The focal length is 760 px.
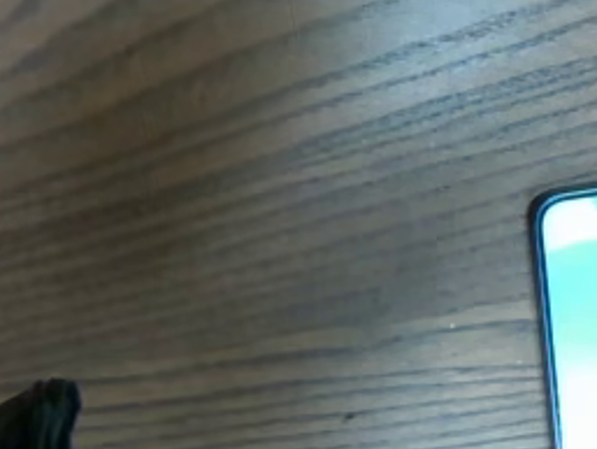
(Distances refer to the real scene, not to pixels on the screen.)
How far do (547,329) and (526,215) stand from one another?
0.037 m

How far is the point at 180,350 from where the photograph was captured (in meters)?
0.247

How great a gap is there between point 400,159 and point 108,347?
10.6 centimetres

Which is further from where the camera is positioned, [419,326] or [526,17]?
[419,326]

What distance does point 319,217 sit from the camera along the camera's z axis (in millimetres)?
234

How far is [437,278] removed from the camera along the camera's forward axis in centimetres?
23.7

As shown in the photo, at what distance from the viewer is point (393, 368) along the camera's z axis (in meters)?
0.245

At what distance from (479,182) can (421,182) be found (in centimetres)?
1.8

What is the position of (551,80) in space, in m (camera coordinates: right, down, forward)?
(0.077, -0.044, 0.220)

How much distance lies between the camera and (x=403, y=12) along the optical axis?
0.715 feet

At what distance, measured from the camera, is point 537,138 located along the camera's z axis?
225mm

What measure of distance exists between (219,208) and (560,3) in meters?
0.120

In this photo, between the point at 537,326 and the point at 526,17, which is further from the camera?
the point at 537,326

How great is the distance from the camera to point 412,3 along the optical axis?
0.217 meters

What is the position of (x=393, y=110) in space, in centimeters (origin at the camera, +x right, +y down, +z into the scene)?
(2.9, -3.4, 22.5)

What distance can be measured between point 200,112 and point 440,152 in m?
0.072

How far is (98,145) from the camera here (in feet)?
0.762

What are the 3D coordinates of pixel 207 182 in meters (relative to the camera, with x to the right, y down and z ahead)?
(-0.026, -0.013, 0.233)

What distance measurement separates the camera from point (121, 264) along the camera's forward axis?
0.241 m

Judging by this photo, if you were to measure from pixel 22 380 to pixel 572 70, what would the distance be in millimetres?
193

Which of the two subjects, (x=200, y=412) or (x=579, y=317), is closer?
(x=579, y=317)
